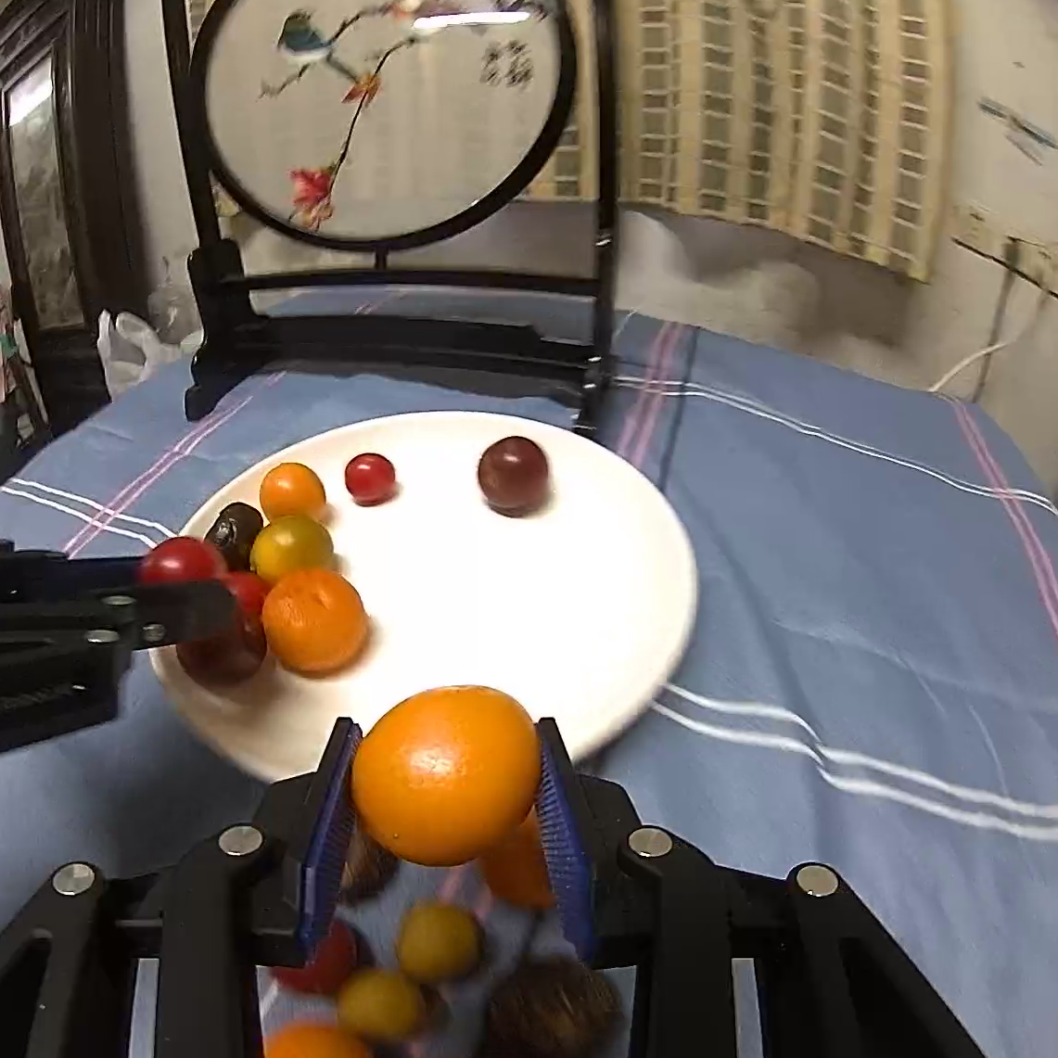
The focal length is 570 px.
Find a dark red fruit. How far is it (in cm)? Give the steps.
Pixel: (514, 466)
Endpoints: (513, 437), (513, 514)
Size in the image = 514 − 437 = 77 px
Physical size ≈ 4.2 cm
Depth = focal length × physical size / size in the image = 570 × 4.2 / 77 = 31.1 cm
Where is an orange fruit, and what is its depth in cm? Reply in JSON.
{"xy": [446, 768], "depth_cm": 9.3}
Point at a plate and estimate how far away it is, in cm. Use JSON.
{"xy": [570, 605], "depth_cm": 26.5}
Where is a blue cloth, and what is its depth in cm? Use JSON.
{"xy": [895, 696], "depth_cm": 21.3}
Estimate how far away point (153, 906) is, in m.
0.063
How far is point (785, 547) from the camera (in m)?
0.293
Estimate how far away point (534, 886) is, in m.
0.158
